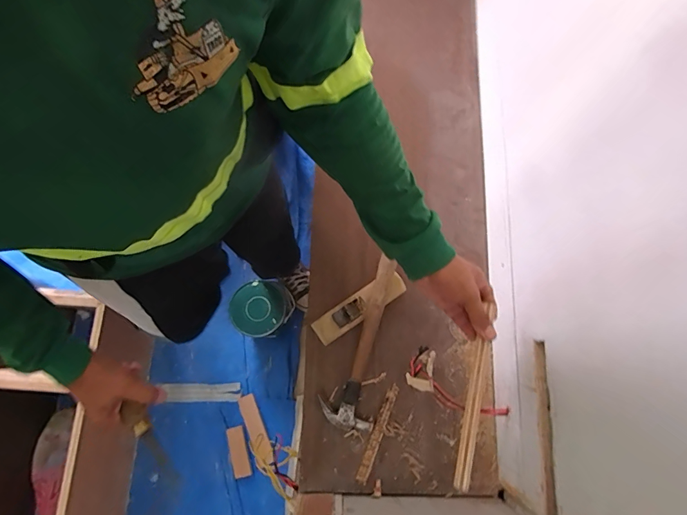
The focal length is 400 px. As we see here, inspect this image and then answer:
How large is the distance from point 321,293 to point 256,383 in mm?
723

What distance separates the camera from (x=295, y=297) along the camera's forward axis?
137.8 centimetres

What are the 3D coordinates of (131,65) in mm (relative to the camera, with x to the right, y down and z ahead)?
(-116, -105, 219)

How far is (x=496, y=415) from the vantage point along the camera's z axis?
67.1 cm

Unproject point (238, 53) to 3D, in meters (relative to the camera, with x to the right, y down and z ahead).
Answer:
(-0.069, -0.133, 0.259)

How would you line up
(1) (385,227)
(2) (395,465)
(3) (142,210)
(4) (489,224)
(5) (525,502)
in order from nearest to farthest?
(3) (142,210) → (1) (385,227) → (5) (525,502) → (2) (395,465) → (4) (489,224)

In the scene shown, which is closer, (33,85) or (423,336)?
(33,85)

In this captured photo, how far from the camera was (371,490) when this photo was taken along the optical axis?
0.677 meters

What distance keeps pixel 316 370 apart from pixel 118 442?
0.845 metres

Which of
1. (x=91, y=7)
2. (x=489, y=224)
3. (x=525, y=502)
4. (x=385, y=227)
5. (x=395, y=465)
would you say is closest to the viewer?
(x=91, y=7)

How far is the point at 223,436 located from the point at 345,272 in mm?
893

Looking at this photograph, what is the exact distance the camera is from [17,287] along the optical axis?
0.469 meters

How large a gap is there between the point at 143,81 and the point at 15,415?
1.364 metres

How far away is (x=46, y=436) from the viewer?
122.6cm

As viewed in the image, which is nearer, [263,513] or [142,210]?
[142,210]

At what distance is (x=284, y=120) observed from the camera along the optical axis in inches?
17.65

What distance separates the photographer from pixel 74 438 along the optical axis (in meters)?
1.033

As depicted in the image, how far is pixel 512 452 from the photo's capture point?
64.3 centimetres

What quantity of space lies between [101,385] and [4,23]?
498 millimetres

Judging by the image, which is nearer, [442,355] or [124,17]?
[124,17]

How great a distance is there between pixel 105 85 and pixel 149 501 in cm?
145.6

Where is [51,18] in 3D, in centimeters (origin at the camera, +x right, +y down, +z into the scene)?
(-13.2, -10.8, 18.0)

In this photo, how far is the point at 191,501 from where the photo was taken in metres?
1.288
